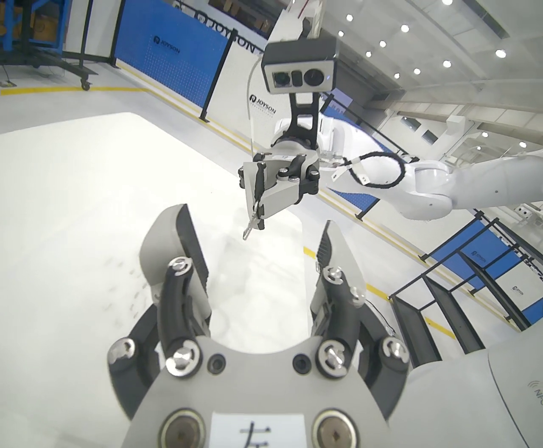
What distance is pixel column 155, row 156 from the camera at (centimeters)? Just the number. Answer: 45.8
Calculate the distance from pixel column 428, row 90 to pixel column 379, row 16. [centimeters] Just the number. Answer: 220.0
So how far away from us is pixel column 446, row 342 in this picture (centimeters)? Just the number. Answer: 204.7
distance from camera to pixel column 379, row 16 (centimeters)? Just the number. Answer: 388.9
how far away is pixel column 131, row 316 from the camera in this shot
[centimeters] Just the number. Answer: 21.8
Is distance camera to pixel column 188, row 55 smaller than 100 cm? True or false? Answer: False
